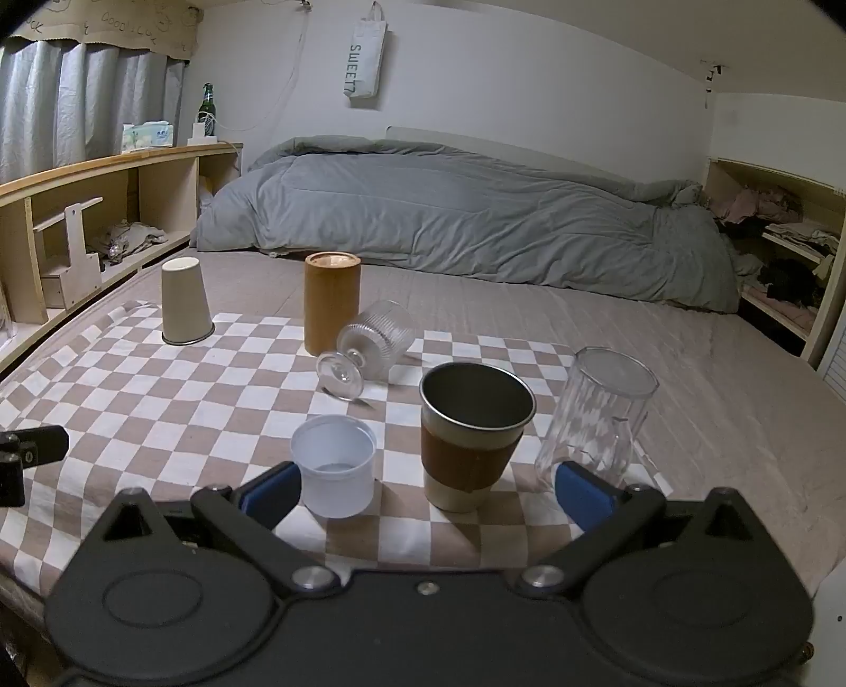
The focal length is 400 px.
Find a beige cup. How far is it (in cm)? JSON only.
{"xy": [477, 411], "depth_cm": 31.4}
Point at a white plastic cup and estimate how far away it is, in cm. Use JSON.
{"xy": [333, 449], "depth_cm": 31.2}
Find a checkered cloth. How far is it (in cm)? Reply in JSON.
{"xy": [172, 420], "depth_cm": 34.1}
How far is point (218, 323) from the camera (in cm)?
52.9
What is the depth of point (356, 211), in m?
1.040
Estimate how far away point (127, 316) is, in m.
0.504
